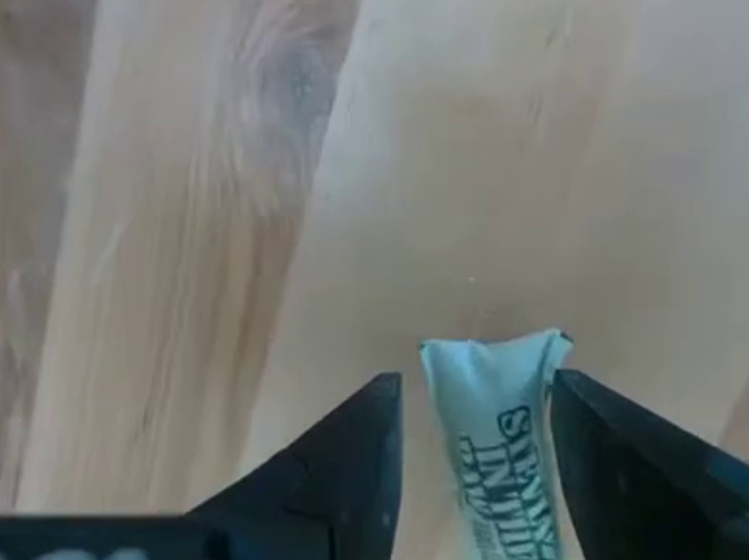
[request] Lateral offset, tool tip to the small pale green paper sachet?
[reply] 0.1 cm right
